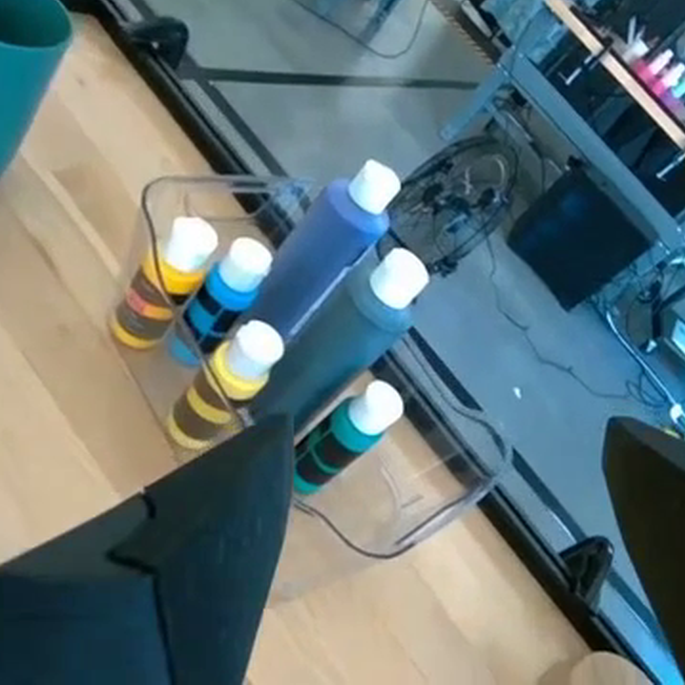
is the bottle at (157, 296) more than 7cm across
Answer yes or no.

no

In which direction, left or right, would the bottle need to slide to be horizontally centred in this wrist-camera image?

right

